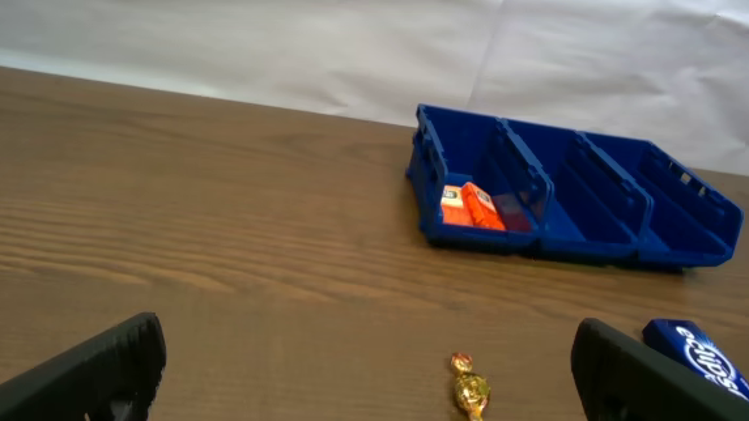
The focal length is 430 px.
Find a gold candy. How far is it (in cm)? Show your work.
Position in the image: (471, 388)
Edges: (453, 388), (487, 385)
Size in pixels = √((487 - 453)² + (388 - 385)²) = 34 px
Real size ≈ 2.2 cm
Distance = focal length × real size / size in pixels = 430 × 2.2 / 34 = 27.8 cm
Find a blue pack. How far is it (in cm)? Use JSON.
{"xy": [675, 336], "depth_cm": 32.1}
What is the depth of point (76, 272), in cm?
30.4
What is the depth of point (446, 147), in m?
0.51
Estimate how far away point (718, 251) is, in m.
0.40
